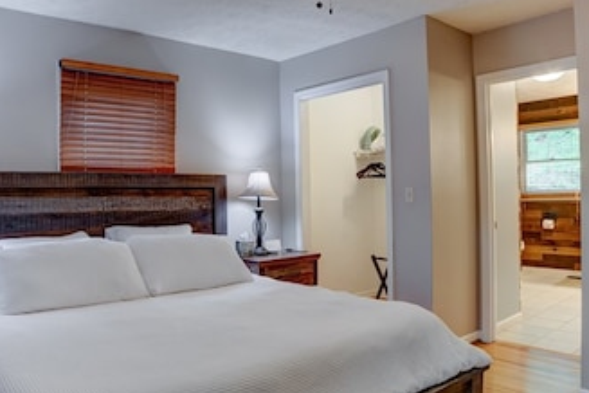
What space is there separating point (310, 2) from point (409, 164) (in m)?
1.41

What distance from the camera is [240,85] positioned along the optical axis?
453 centimetres

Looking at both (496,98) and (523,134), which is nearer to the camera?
(496,98)

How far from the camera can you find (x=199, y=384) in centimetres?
156

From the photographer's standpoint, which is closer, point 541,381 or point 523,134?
point 541,381

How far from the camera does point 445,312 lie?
3.92 metres

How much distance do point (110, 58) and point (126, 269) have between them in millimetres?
1799

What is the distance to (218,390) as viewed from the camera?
159 cm

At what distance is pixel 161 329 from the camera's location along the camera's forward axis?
6.78 feet

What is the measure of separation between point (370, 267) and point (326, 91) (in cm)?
224

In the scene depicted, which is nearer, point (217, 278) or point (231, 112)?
point (217, 278)

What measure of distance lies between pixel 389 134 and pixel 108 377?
3015 mm

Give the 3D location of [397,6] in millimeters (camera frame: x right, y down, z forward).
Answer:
(695, -1326, 3530)

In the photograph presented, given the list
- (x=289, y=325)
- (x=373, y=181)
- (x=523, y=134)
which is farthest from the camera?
(x=523, y=134)

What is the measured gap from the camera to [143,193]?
12.1 feet

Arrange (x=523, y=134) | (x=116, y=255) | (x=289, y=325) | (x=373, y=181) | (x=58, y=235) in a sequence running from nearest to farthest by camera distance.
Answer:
(x=289, y=325), (x=116, y=255), (x=58, y=235), (x=373, y=181), (x=523, y=134)

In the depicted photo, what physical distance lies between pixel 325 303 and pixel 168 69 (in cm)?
247

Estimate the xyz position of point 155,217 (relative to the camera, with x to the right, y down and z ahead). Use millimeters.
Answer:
(-1076, 156, 3736)

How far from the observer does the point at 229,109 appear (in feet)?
14.6

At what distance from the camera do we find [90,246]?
2.68 meters

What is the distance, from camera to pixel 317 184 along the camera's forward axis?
17.1 ft

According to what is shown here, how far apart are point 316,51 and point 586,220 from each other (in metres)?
2.54

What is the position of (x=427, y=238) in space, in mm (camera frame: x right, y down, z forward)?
(954, 305, 3795)
